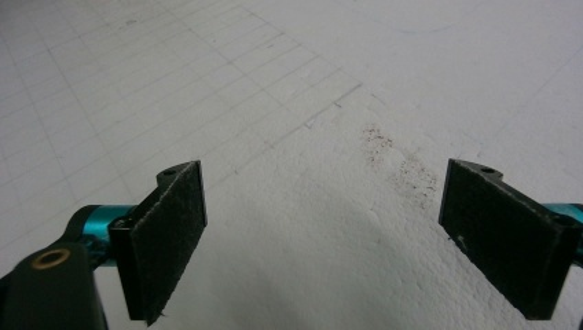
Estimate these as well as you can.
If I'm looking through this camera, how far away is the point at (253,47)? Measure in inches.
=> Along the camera's viewing axis, the point at (253,47) is 8.5in out.
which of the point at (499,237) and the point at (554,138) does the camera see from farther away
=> Depth comparison of the point at (499,237) and the point at (554,138): the farther is the point at (554,138).
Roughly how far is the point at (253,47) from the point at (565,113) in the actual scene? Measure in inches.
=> The segment joining the point at (253,47) and the point at (565,113) has a length of 7.6in.
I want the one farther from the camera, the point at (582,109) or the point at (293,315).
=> Between the point at (293,315) and the point at (582,109), the one that lies farther from the camera is the point at (582,109).
